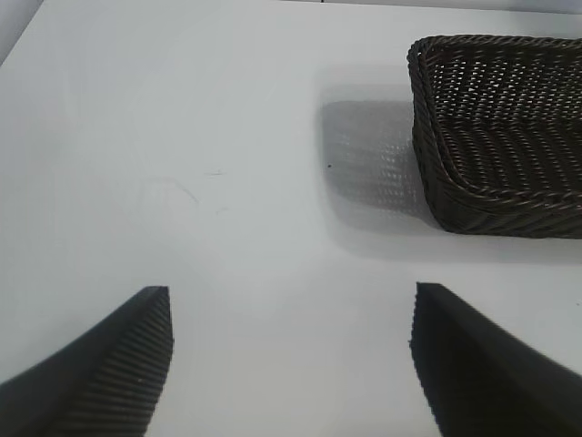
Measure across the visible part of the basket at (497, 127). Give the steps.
Physical span ≈ 18.6 cm
Edge pixels: (495, 36), (495, 234)
Apparent span = 234 - 36 = 198 px
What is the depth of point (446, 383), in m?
0.10
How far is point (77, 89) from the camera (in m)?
0.52
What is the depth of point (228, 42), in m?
0.59
